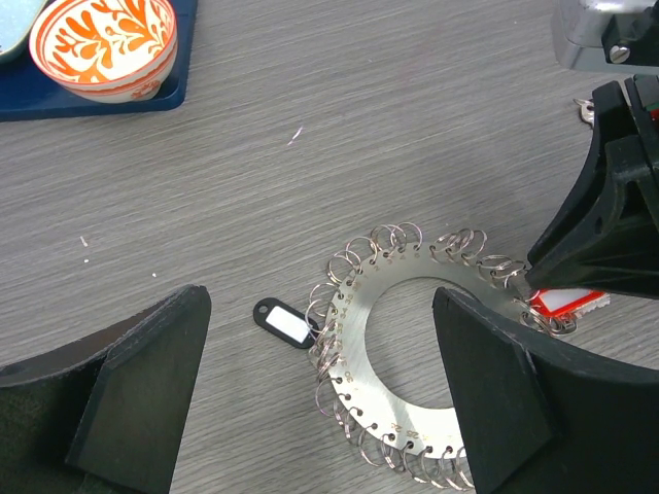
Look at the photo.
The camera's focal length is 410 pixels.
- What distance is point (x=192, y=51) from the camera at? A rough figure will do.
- 39 centimetres
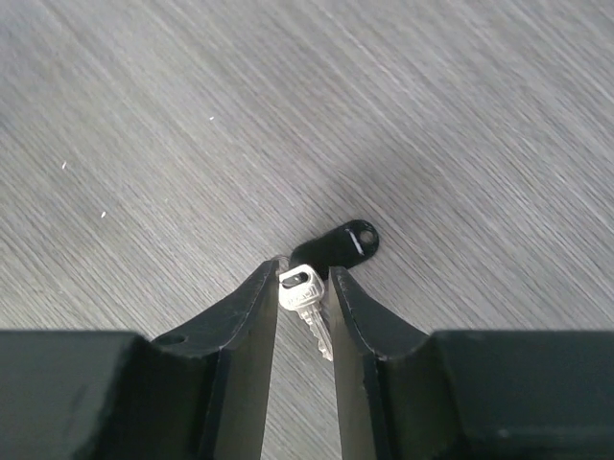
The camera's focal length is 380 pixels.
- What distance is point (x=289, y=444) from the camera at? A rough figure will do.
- 20 centimetres
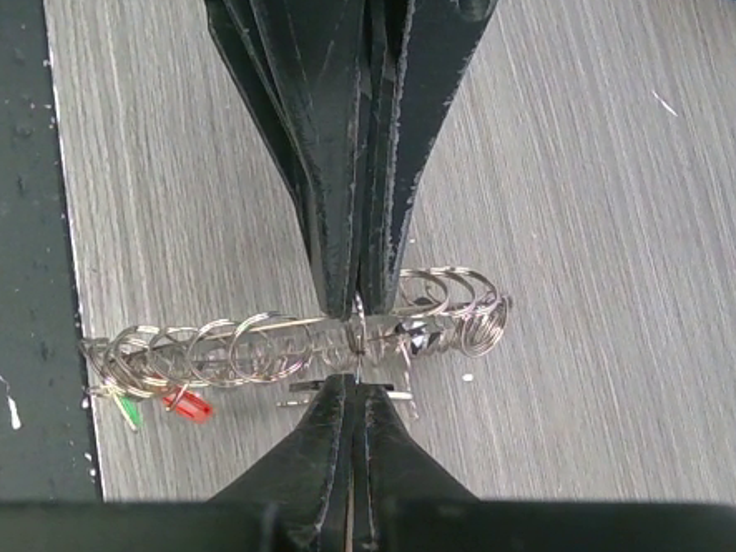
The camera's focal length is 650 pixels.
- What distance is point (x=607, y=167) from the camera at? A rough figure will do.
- 41 centimetres
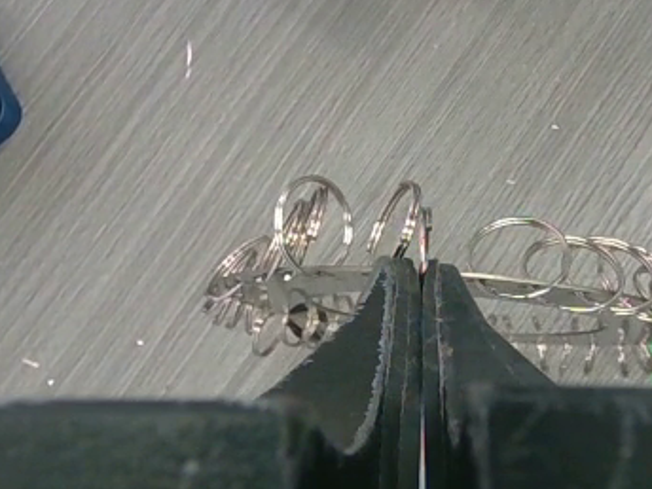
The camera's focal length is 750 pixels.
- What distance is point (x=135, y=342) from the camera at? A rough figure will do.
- 41 centimetres
